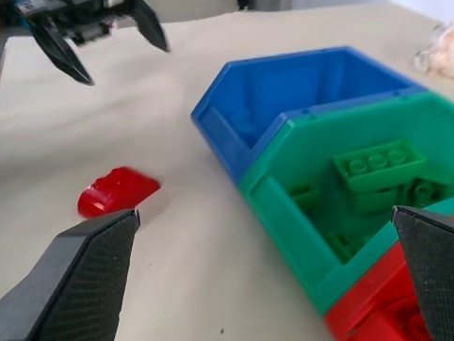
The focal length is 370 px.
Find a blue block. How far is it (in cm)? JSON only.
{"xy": [258, 93], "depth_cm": 35.8}
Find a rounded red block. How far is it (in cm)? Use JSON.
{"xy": [120, 190], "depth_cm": 28.8}
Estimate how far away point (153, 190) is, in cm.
30.9
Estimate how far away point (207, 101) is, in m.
0.341
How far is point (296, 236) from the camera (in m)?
0.228
